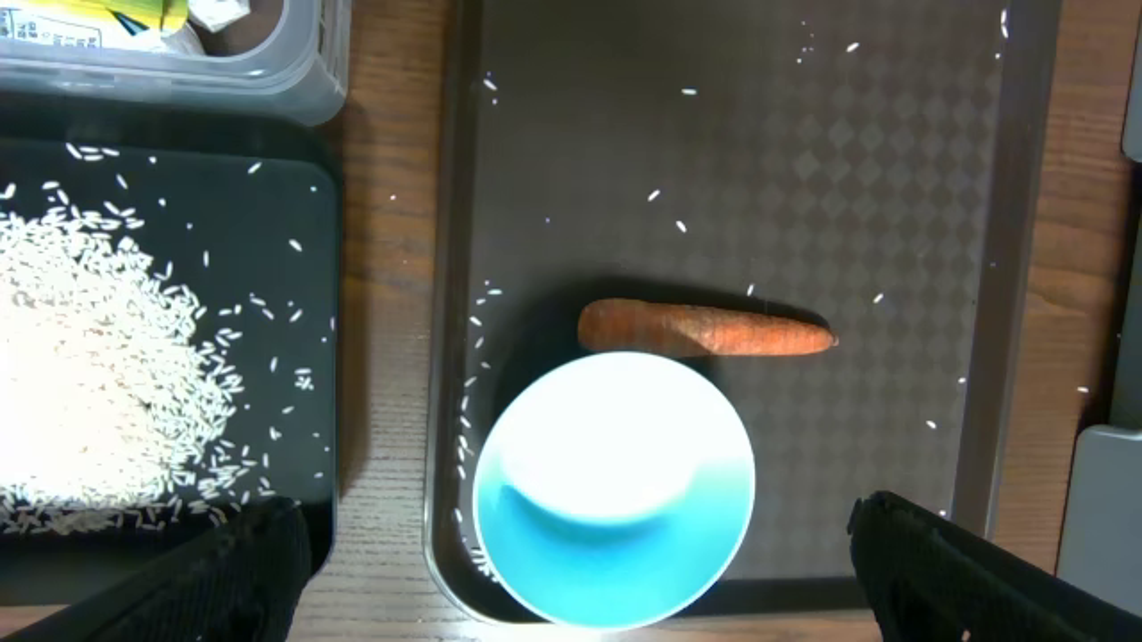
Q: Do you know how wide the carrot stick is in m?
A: about 0.02 meters
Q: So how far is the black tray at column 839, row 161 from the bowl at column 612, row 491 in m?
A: about 0.20 meters
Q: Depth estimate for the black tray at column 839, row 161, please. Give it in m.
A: about 0.29 meters
